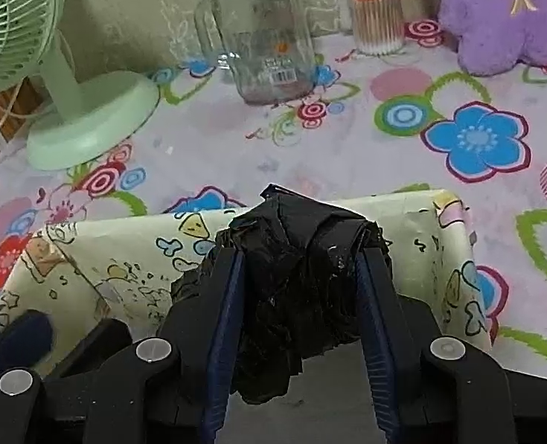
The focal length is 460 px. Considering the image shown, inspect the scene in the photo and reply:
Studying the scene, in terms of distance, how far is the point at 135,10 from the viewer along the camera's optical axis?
499mm

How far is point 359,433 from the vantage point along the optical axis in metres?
0.196

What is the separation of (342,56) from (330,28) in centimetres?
6.8

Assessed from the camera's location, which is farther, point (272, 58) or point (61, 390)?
point (272, 58)

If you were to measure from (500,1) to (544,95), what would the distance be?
0.091 meters

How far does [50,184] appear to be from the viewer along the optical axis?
42.3 centimetres

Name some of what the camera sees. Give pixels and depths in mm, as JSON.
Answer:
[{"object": "crumpled black bag", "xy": [303, 276], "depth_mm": 122}]

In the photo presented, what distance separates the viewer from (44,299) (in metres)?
0.202

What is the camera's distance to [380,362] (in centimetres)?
8.2

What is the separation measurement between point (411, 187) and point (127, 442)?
0.896 ft

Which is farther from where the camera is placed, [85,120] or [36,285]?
[85,120]

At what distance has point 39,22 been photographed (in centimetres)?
32.1

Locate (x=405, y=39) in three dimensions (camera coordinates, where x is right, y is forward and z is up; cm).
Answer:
(14.3, 45.1, 19.5)

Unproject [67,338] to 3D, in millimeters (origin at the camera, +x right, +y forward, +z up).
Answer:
(-104, 211, -62)

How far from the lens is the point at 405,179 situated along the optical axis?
0.309 m

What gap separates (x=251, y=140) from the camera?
0.390 metres

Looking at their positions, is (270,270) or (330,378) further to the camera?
(330,378)

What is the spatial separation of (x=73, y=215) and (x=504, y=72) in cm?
40.9
